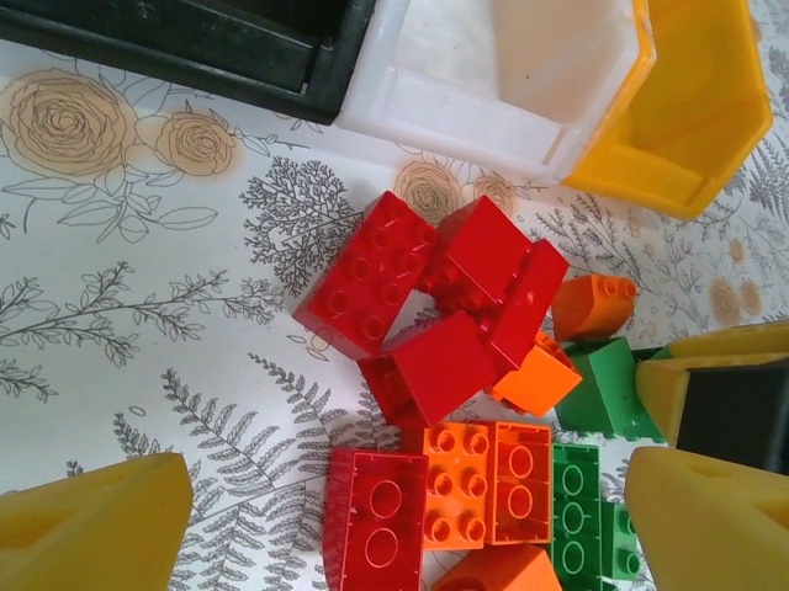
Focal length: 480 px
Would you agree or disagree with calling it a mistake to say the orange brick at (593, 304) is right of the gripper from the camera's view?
disagree
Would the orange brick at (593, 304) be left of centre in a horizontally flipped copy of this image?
yes
